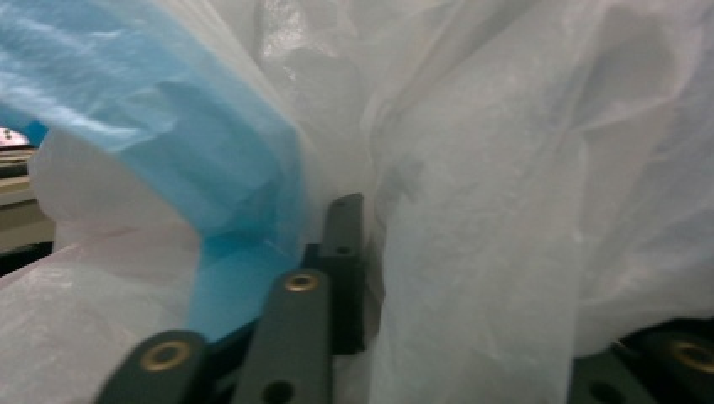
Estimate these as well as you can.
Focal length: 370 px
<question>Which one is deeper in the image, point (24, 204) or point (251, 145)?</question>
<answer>Point (24, 204)</answer>
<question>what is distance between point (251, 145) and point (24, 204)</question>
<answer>63.6 inches</answer>
